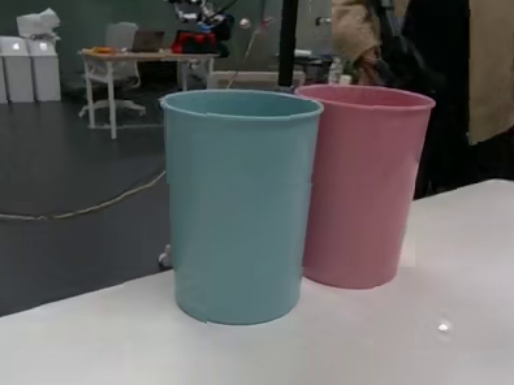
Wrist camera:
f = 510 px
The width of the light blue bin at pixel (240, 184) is 0.14m.
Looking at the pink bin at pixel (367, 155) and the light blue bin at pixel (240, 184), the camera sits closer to the light blue bin.
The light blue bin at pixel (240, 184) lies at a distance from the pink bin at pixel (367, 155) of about 0.16m.
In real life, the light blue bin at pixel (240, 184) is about 0.27m long.
